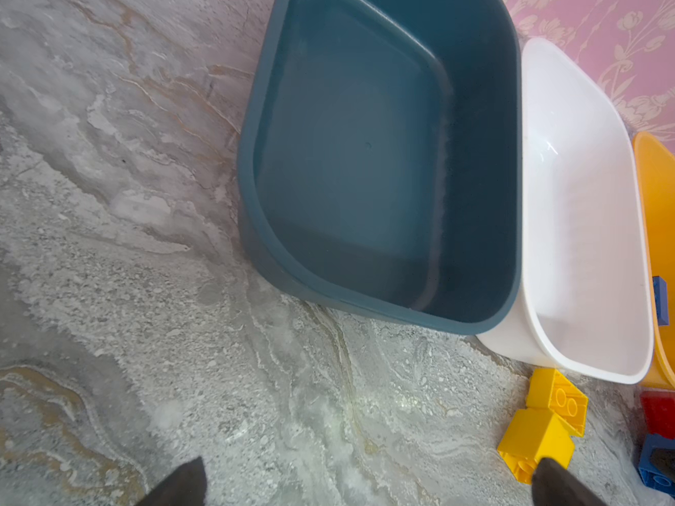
(1) Which way should the small red lego located at x=667, y=422 slide to get closer to the centre of the photo, right or left?
Solution: left
(2) Going by the picture, should the small red lego located at x=667, y=422 be shifted left or right to make it more off-centre?
Solution: right
